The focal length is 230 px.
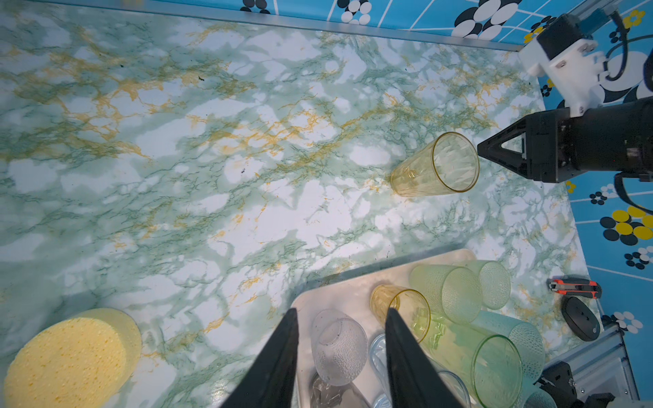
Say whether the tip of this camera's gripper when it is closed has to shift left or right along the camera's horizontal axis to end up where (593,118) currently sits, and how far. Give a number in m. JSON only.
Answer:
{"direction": "right", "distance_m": 0.231}

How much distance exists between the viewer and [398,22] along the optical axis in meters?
0.52

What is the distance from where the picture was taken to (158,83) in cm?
35.0

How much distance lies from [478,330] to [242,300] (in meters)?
0.34

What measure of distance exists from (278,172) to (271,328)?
228mm

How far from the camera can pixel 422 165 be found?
330mm

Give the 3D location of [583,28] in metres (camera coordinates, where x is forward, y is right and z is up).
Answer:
(0.222, 0.238, 0.147)

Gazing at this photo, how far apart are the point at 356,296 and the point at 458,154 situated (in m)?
0.27

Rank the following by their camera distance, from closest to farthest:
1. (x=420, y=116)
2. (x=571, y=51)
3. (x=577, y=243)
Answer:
(x=571, y=51) < (x=420, y=116) < (x=577, y=243)

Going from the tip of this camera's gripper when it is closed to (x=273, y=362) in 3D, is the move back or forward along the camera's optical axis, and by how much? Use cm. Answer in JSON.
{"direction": "back", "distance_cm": 2.9}

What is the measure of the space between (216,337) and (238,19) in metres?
0.49

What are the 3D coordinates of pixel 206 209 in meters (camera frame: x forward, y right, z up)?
(0.344, -0.202, -0.028)

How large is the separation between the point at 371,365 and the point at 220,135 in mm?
430

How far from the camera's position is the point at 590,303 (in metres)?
0.55

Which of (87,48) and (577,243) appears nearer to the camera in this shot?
(87,48)

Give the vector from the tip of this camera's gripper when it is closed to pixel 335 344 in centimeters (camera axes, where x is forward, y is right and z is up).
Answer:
(19.6, -0.6, -13.4)

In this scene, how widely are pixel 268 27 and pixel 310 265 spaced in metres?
0.41

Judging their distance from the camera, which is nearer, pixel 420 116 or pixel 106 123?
pixel 106 123

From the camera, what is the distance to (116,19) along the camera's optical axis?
345mm

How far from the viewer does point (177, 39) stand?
36.7 cm

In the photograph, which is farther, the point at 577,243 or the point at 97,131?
the point at 577,243

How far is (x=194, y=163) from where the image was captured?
0.35 meters

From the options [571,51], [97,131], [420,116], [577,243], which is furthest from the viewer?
[577,243]

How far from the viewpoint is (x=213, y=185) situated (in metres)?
0.35

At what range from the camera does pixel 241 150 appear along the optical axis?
0.37 m

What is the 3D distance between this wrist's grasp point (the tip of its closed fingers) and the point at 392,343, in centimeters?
2.3

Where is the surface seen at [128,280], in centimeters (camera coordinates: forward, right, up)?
(30.4, -28.3, -11.4)
